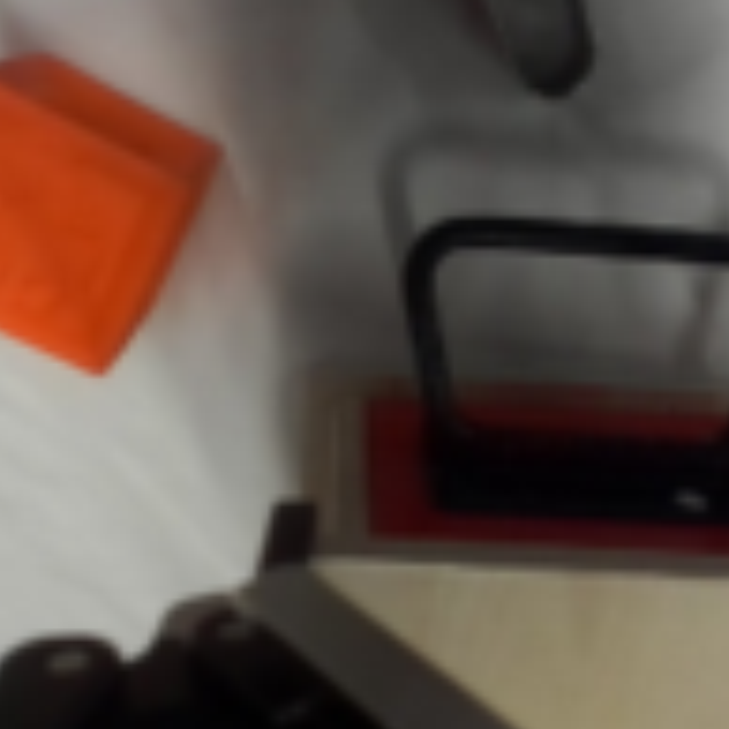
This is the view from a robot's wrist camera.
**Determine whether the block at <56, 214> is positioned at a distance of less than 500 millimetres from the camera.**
Yes

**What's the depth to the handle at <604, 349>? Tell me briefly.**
Looks like 285 millimetres.

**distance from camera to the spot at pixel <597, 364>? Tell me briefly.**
Close to 287 millimetres.

